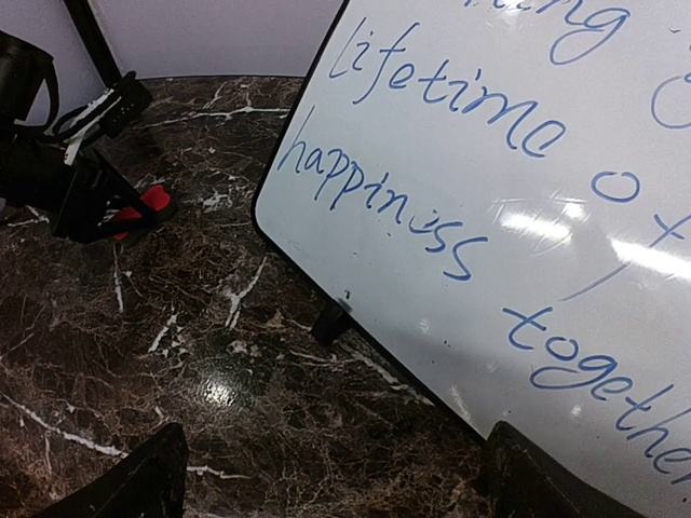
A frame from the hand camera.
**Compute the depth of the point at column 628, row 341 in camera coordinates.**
14.3 centimetres

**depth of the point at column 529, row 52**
16.3 centimetres

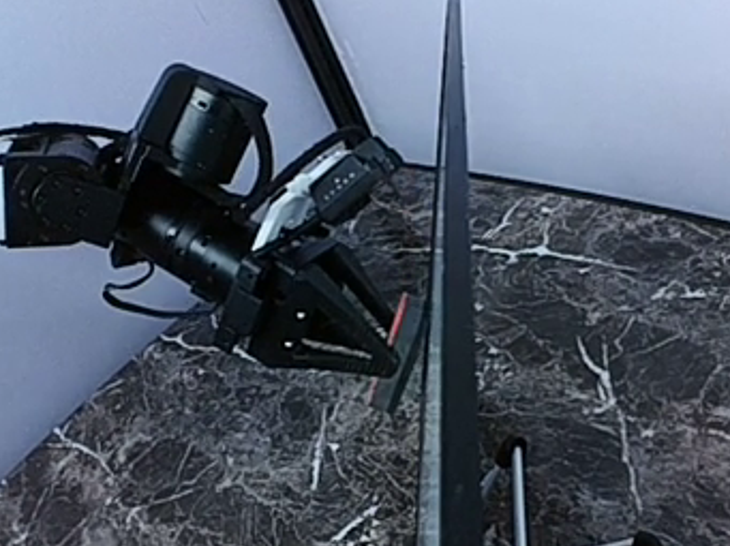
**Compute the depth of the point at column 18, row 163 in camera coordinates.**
40.0 centimetres

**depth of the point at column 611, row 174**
69.4 centimetres

